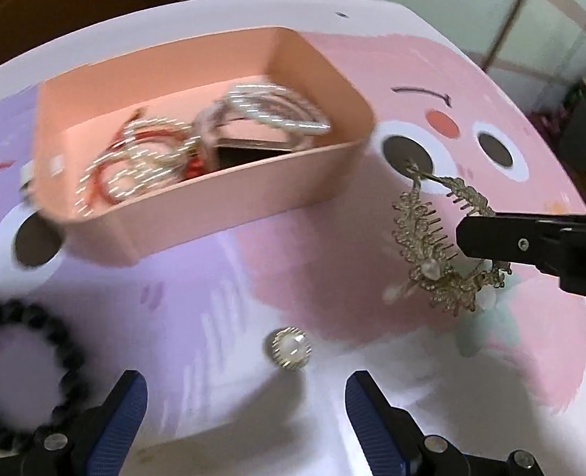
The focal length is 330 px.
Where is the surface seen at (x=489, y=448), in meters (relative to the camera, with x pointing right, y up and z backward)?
(0.119, -0.111, -0.138)

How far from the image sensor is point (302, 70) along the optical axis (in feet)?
0.705

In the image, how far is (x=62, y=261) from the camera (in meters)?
0.150

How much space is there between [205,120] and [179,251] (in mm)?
79

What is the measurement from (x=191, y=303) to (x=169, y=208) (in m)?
0.047

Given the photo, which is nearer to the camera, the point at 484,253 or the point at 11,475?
the point at 11,475

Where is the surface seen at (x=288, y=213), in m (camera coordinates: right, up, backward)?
(-0.002, 0.014, -0.183)

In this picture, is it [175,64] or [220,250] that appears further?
[175,64]

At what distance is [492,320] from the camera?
175 mm

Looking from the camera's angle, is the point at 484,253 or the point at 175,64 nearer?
the point at 484,253

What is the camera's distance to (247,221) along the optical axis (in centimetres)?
17.4

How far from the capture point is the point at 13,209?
0.160 metres

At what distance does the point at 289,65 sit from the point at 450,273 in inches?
7.16

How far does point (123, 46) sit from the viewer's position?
254mm

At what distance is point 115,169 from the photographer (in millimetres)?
177

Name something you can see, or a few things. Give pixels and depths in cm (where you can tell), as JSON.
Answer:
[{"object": "pink tray", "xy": [223, 195], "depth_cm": 14.5}, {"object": "round pearl brooch", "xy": [290, 349], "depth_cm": 14.8}, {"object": "cartoon-printed mat", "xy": [190, 292], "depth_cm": 15.4}, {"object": "hair clip", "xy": [422, 233], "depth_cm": 13.3}, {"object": "black bead bracelet", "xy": [20, 368]}]

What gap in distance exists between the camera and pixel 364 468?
0.126 m

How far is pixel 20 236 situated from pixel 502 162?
370mm
